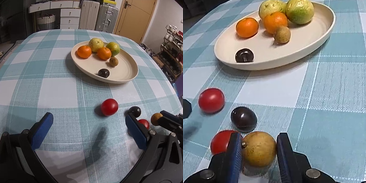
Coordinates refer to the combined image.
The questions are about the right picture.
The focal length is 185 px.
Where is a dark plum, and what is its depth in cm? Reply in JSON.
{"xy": [244, 118], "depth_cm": 17.1}
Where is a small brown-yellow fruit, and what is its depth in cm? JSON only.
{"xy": [259, 149], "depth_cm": 12.3}
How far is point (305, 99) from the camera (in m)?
0.186
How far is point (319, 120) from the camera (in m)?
0.162
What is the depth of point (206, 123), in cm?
21.3
